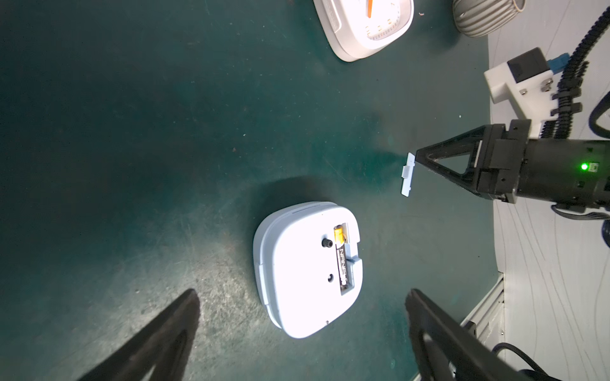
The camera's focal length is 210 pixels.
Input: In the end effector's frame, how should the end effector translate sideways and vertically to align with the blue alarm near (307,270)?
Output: right by 0.1 in, then down by 1.5 in
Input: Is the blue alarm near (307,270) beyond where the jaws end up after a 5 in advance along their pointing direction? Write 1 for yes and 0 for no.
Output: 0
